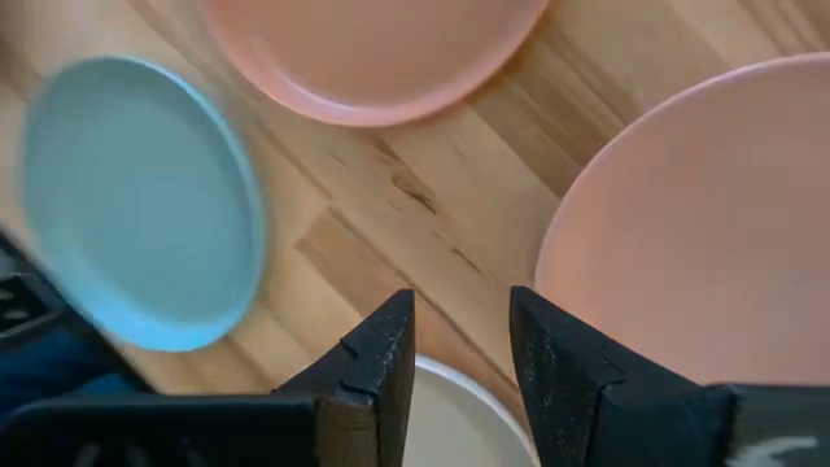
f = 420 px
The teal plate at pixel x=143, y=200 sits 0.26 m from the gripper's fingertips.
The gap from the gripper tips to the pale pink plate at pixel x=365, y=62 is around 0.15 m.
To line the gripper up with the tan plate at pixel x=684, y=261, it needs to move 0.11 m right.
